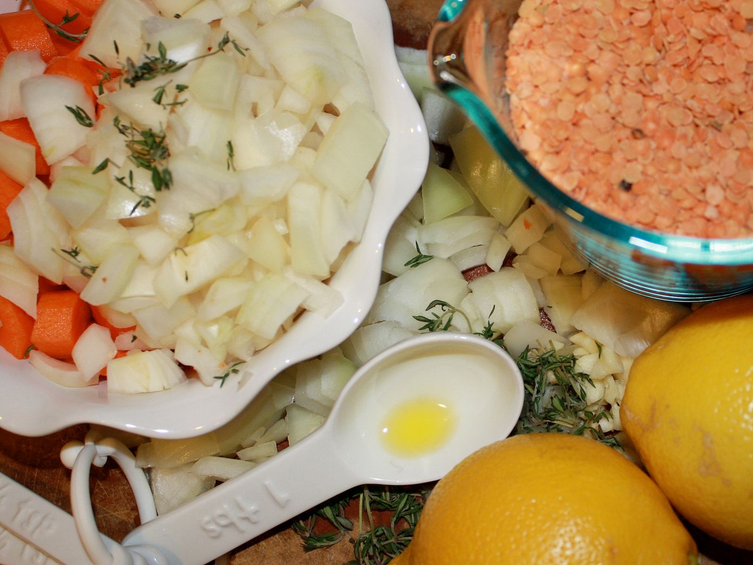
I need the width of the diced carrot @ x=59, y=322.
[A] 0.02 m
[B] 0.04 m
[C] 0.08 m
A
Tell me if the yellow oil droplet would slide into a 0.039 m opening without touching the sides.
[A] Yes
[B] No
A
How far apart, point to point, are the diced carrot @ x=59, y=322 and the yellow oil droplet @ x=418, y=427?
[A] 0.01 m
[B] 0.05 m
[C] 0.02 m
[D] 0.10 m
D
